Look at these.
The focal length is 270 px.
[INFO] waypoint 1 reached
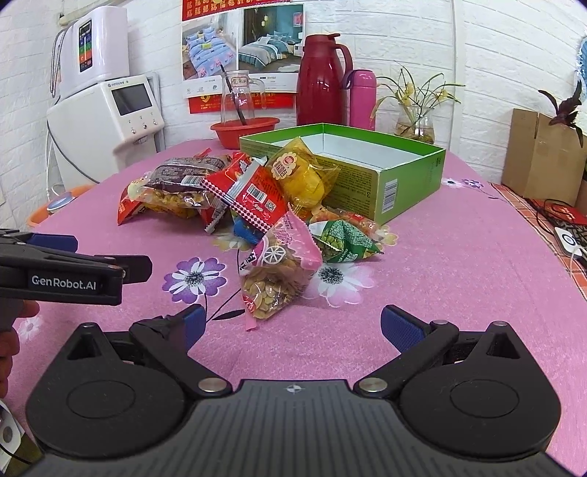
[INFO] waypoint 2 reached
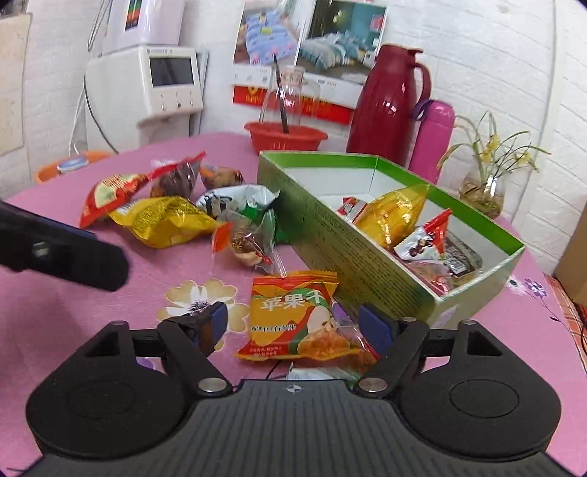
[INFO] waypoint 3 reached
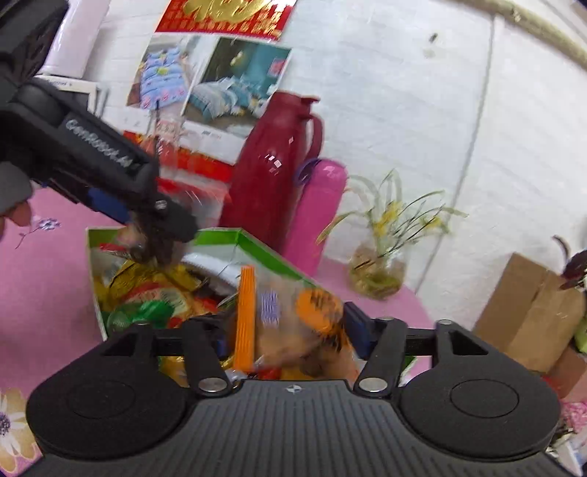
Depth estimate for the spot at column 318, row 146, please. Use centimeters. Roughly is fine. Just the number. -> 42
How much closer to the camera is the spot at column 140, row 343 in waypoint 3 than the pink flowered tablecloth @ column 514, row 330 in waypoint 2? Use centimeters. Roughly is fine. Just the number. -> 14
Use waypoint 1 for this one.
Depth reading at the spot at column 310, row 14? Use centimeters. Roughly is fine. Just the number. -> 58
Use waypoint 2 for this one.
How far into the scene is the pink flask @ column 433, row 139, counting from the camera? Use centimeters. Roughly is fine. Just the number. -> 42
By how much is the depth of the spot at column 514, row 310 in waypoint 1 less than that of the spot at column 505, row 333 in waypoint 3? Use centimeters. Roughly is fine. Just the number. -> 27
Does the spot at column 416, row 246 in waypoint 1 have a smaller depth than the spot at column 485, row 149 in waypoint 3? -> yes
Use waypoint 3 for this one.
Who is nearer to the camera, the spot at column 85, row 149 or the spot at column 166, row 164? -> spot at column 85, row 149
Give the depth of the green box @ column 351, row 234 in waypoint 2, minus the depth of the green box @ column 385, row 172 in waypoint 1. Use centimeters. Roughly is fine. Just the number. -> -8
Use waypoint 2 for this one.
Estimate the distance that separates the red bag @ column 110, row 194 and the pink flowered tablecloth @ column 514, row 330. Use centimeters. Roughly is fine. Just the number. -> 45
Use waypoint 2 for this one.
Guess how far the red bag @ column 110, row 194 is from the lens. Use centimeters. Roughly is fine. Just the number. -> 24
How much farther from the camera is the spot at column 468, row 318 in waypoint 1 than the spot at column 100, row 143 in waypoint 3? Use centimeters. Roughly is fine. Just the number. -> 10
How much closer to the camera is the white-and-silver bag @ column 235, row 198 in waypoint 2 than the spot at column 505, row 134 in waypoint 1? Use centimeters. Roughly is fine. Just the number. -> 34
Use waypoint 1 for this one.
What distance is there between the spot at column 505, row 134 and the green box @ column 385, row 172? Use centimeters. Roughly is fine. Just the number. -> 70
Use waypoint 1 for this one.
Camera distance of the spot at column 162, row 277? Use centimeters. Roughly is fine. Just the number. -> 24
